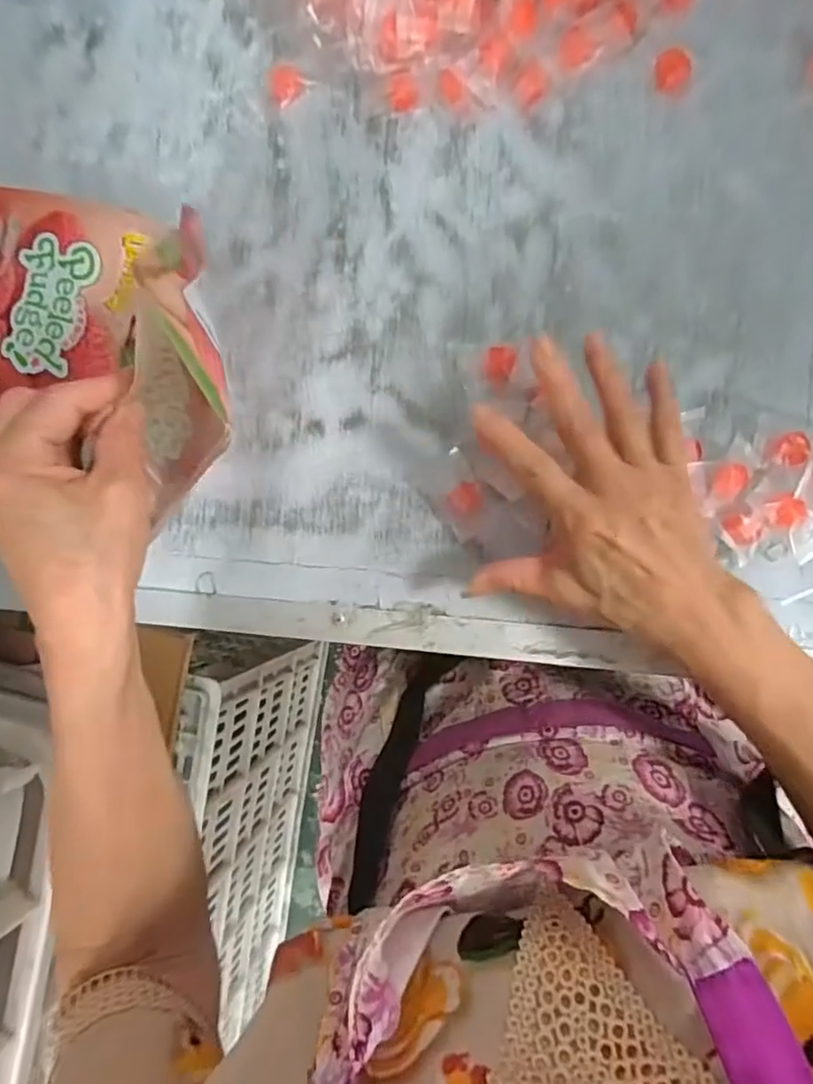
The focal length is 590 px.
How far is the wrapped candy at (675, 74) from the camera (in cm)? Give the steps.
Edges: (672, 47), (672, 95)
True size ≈ 3.1 cm
Size in pixels = 95 - 47 = 48 px
Depth = focal length · true size / size in pixels = 590 · 3.1 / 48 = 38.1 cm
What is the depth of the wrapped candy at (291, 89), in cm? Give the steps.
Edges: (299, 70), (269, 99)
True size ≈ 3.0 cm
Size in pixels = √((299 - 269)² + (99 - 70)²) = 42 px
Depth = focal length · true size / size in pixels = 590 · 3.0 / 42 = 42.1 cm
